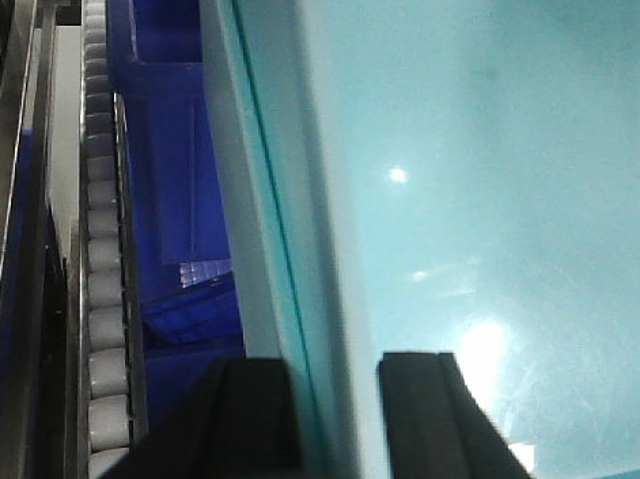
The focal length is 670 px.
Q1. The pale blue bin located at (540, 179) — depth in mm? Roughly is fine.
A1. Estimated at 221 mm.

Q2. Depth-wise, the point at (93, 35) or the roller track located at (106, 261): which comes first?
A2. I'd say the roller track located at (106, 261).

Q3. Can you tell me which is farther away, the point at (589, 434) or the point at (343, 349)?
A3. The more distant is the point at (589, 434).

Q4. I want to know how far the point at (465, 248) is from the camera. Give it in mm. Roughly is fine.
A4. Somewhere near 220 mm.

